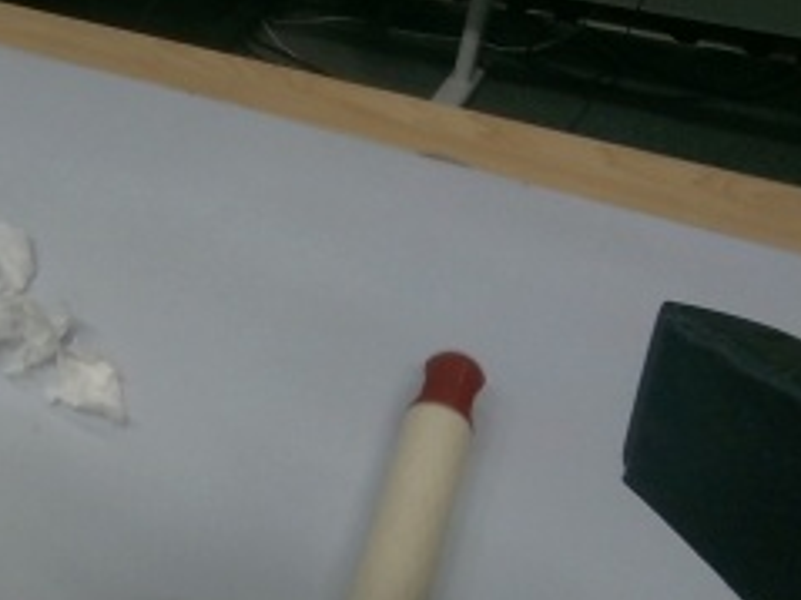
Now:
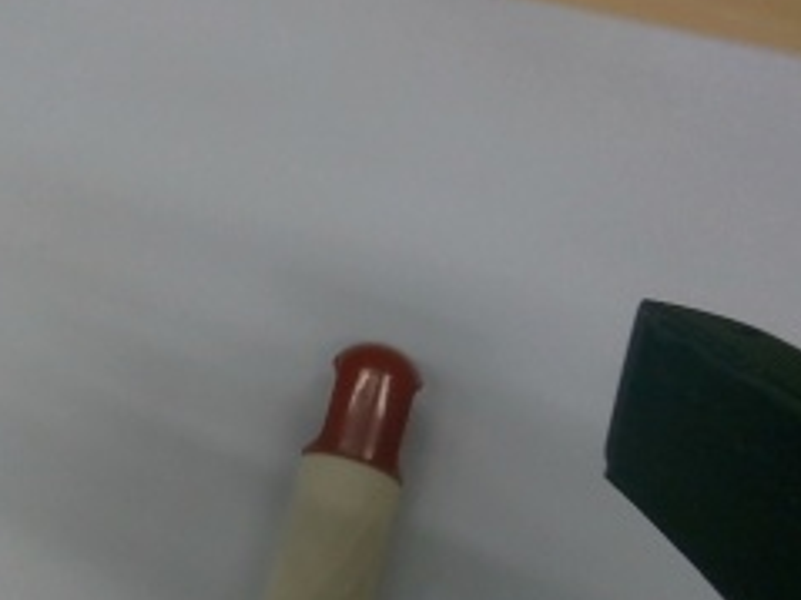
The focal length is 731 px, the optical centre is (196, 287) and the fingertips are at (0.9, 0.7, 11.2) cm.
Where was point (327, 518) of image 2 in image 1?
[425, 436]
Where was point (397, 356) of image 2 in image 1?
[470, 360]
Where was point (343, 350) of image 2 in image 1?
[432, 355]
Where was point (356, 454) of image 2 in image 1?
[443, 399]
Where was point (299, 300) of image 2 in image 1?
[398, 335]
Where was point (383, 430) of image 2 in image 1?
[461, 393]
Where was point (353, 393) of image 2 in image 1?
[441, 372]
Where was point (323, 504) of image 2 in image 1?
[420, 431]
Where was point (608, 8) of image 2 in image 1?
[605, 205]
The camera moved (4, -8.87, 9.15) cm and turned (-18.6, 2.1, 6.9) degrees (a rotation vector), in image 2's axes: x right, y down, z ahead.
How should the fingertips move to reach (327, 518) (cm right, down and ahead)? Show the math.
Same point in image 1: (425, 436)
Lens distortion: small
Without the rotation = (425, 436) rotated by (18.6, -2.1, -6.9) degrees = (396, 170)
Parallax in y = 170 − 518 = -348 px
Pixels from centre = 170 − 287 = -117 px
Depth = (focal length × move down − pixels from centre × move ahead) ÷ parallax = (731 × (-8.87) − (-117) × 9.15) ÷ (-348) = (-6483.97 − (-1070.55)) ÷ (-348) = -5413.42 ÷ (-348) = 15.6 cm
Right of the camera = (x − centre x) × depth ÷ focal length = (327 − 196) × 15.6 ÷ 731 = 2.8 cm
Down from the camera = (y − centre y) × depth ÷ focal length = (518 − 287) × 15.6 ÷ 731 = 4.9 cm
Offset = (right, down, depth) − fingertips = (2.8, 4.9, 15.6) − (0.9, 0.7, 11.2) = (1.9, 4.2, 4.4) cm
If I closed now, would that point be between the fingertips? no
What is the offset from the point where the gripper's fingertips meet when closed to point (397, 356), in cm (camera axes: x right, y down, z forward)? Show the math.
Same point in image 1: (470, 360)
Lens distortion: small
Without the rotation = (470, 360) rotated by (18.6, -2.1, -6.9) degrees = (439, 88)
Parallax in y = 88 − 356 = -268 px
Pixels from centre = 88 − 287 = -199 px
Depth = (focal length × move down − pixels from centre × move ahead) ÷ parallax = (731 × (-8.87) − (-199) × 9.15) ÷ (-268) = (-6483.97 − (-1820.85)) ÷ (-268) = -4663.12 ÷ (-268) = 17.4 cm
Right of the camera = (x − centre x) × depth ÷ focal length = (397 − 196) × 17.4 ÷ 731 = 4.8 cm
Down from the camera = (y − centre y) × depth ÷ focal length = (356 − 287) × 17.4 ÷ 731 = 1.6 cm
Offset = (right, down, depth) − fingertips = (4.8, 1.6, 17.4) − (0.9, 0.7, 11.2) = (3.9, 0.9, 6.2) cm
If I closed now, would that point be between the fingertips? no
